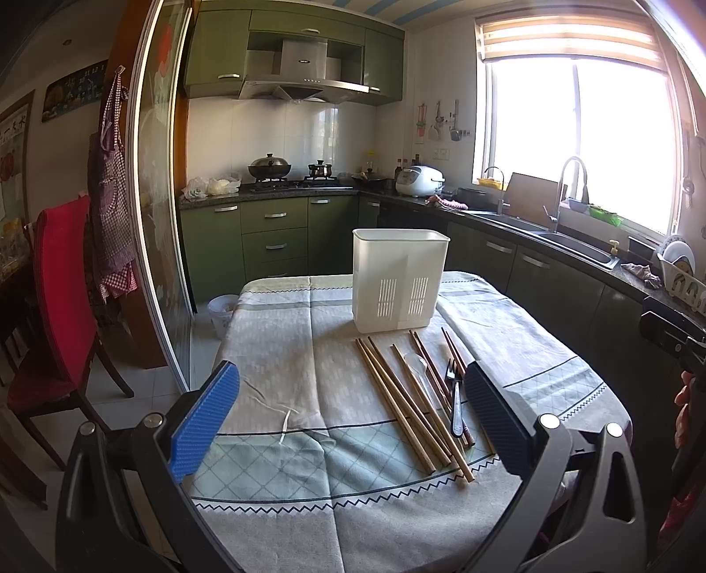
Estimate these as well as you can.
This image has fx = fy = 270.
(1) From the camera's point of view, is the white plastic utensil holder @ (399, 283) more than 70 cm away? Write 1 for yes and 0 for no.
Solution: 0
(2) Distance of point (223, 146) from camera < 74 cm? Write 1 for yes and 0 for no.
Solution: 0
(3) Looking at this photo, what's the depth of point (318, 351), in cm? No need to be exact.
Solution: ~39 cm
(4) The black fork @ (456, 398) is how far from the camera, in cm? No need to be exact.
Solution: ~31 cm
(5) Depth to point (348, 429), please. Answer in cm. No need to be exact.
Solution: ~27 cm
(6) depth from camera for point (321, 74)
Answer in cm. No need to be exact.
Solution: ~161 cm
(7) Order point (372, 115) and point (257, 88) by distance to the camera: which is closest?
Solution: Point (257, 88)
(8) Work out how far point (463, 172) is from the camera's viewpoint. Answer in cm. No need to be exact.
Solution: ~169 cm
